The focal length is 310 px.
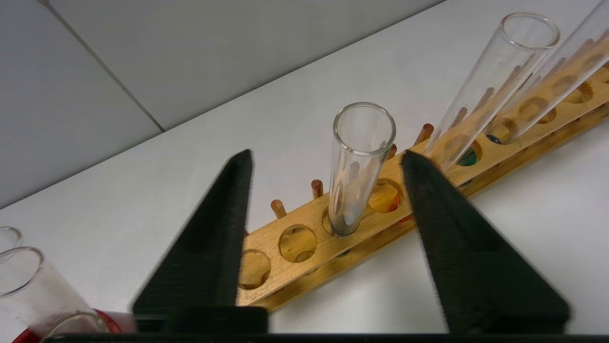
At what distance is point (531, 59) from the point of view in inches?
3.81

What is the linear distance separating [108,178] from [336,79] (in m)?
0.264

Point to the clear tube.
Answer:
[357, 162]

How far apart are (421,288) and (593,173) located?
0.185 m

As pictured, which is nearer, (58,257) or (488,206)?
(488,206)

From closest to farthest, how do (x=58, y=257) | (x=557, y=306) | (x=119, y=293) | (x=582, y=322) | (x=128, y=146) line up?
(x=557, y=306), (x=582, y=322), (x=119, y=293), (x=58, y=257), (x=128, y=146)

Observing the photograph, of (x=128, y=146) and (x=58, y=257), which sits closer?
(x=58, y=257)

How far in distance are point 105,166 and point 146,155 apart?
1.80 inches

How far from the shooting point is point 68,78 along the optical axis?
24.8cm

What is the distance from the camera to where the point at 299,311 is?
0.240 metres

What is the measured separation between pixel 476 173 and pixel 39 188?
1.325 feet

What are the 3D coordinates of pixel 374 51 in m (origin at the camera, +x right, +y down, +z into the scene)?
(0.084, -0.135, 0.352)

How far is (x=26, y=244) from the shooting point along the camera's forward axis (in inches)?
11.58

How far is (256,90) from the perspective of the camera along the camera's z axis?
346 mm

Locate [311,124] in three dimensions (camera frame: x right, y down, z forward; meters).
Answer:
(0.011, -0.046, 0.317)

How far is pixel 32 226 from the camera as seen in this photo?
302mm

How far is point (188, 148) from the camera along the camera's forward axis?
1.055ft

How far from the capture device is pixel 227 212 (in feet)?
0.294
